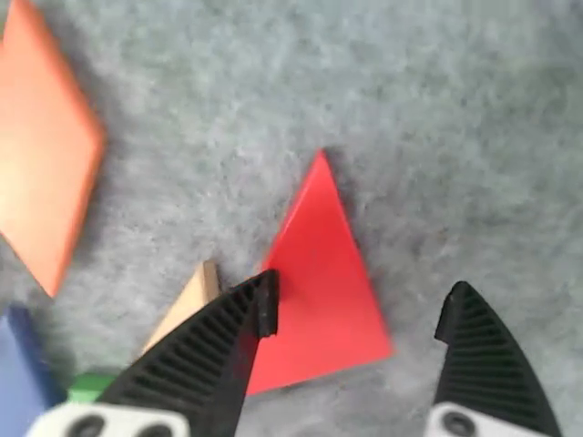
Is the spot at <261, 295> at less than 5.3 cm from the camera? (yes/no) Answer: No.
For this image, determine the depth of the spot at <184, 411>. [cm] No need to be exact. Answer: ~8 cm.
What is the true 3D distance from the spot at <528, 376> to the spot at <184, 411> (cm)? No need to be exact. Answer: ~7 cm.
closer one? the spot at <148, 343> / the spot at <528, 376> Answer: The spot at <528, 376>.
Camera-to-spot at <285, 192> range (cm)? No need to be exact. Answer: ~12 cm.
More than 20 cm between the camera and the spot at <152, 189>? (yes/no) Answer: No.
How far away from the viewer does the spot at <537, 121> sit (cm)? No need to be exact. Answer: ~11 cm.
